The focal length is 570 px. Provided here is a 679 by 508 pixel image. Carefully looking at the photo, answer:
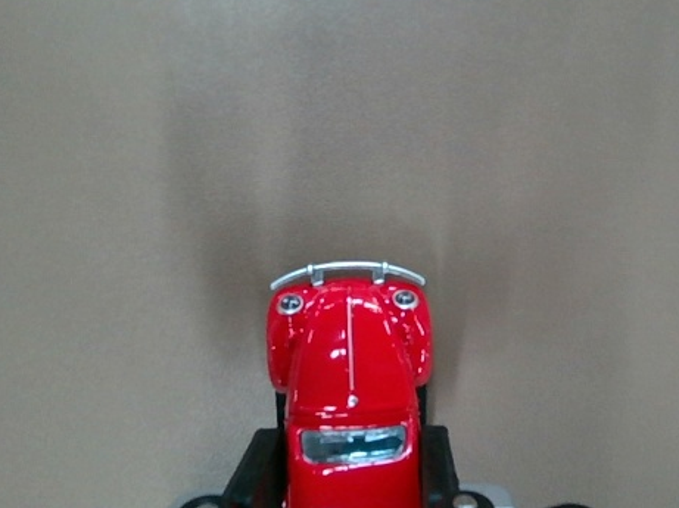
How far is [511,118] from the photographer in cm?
15.9

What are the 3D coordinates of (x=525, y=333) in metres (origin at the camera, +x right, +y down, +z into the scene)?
(0.056, 0.024, 0.168)

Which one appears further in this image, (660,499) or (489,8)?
(660,499)

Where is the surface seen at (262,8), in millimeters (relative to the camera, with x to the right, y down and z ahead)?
(-21, -67, 156)

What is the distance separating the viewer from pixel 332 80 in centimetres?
15.8

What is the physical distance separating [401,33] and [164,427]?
13.3 cm

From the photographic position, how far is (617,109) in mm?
157

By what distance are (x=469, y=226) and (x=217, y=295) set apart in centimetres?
7.5

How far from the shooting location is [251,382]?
172 mm

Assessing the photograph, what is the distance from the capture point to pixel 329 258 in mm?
166

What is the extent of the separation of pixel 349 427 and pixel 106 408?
0.266 feet

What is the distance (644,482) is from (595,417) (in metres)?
0.028

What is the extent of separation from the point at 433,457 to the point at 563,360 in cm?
5.6

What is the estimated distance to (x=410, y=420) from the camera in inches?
5.38

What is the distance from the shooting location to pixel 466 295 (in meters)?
0.166

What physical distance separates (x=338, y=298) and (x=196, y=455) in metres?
0.073

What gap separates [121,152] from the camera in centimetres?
16.3

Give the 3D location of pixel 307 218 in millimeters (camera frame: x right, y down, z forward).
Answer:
(-9, -10, 164)

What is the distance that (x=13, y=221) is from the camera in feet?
0.545
